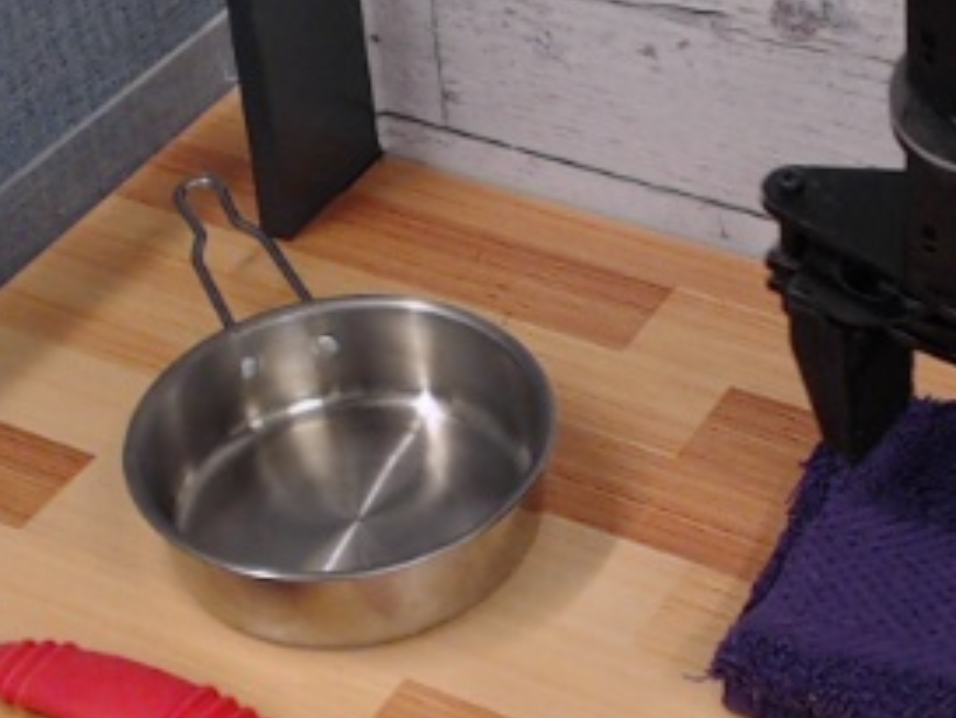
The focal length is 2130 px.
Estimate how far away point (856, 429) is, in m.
0.460
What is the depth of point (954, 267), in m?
0.402
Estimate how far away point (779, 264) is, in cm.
44.4
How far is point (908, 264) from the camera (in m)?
0.409
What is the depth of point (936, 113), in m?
0.374
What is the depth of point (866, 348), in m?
0.445
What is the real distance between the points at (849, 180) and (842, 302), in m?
0.024
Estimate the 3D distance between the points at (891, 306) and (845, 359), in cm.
1.5
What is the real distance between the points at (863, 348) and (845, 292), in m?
0.015
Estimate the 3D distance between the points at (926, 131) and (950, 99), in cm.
0.7
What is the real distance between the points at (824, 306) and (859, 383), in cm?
2.5
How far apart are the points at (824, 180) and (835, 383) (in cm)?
4.3
